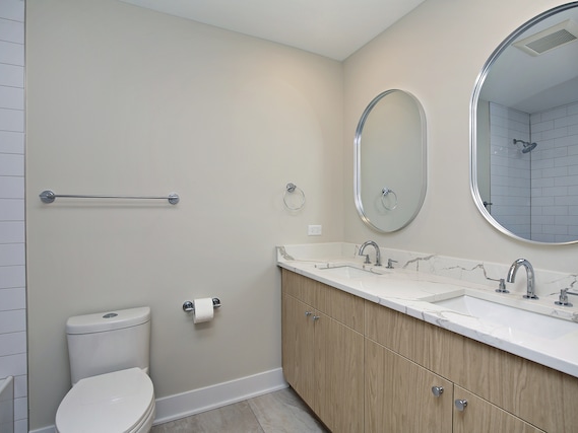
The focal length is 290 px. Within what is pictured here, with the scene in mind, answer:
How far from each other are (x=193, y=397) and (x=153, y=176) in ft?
4.57

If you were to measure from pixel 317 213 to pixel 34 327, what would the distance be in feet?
5.96

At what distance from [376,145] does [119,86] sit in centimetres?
166

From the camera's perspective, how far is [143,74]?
68.6 inches

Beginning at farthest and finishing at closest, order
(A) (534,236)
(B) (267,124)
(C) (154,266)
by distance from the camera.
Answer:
(B) (267,124) > (C) (154,266) > (A) (534,236)

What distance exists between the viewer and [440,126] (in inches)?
63.0

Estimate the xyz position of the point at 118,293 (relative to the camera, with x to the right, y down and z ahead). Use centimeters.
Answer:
(-98, 44, 168)

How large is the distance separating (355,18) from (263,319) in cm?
208

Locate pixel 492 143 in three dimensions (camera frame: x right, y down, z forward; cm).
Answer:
(96, -35, 139)

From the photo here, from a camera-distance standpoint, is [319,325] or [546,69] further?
[319,325]

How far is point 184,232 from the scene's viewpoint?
1840mm

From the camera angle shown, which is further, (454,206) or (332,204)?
(332,204)

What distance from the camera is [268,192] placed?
81.9 inches

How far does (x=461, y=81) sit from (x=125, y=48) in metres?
1.86

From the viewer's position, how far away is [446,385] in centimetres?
96

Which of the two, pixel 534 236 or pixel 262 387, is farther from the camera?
pixel 262 387

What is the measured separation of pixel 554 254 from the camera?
1.18m

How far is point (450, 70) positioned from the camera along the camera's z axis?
1.54m

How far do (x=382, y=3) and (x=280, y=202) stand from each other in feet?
4.44

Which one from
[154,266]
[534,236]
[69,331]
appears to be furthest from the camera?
[154,266]

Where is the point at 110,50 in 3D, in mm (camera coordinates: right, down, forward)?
(-1017, -948, 1666)

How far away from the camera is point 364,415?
4.29ft

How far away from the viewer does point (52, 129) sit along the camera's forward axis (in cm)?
156
